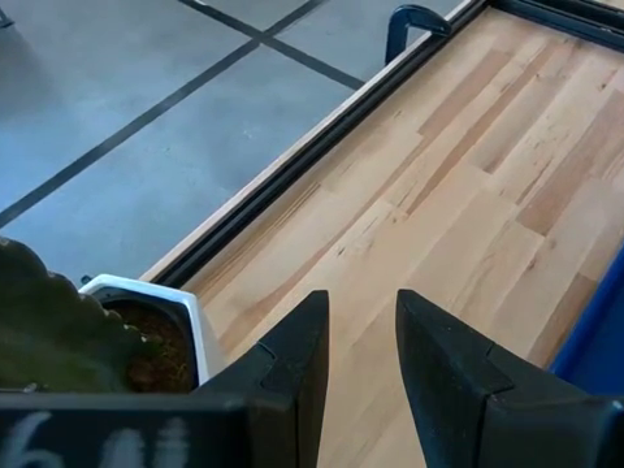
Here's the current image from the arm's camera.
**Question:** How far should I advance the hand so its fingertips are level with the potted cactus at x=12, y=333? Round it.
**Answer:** About 2in along the axis.

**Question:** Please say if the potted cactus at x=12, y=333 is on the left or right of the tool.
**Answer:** Pretty sure it's left.

